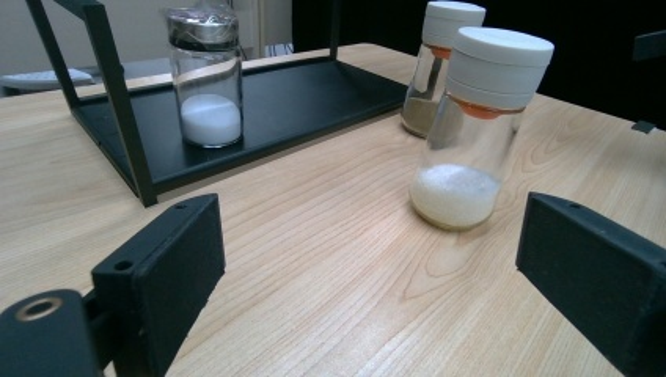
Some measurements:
Ignore everything else; how wide is the white-lidded jar near [500, 58]? In meters, please. Answer in a sentence.
=> The white-lidded jar near [500, 58] has a width of 0.052 metres.
Distance of the white-lidded jar near [500, 58] from the lens? In meters, please. Answer in a sentence.
=> From where the picture was taken, the white-lidded jar near [500, 58] is about 0.189 metres away.
The white-lidded jar near [500, 58] length? In meters, please. Answer in a sentence.
=> The object referred to as the white-lidded jar near [500, 58] is roughly 0.137 metres long.
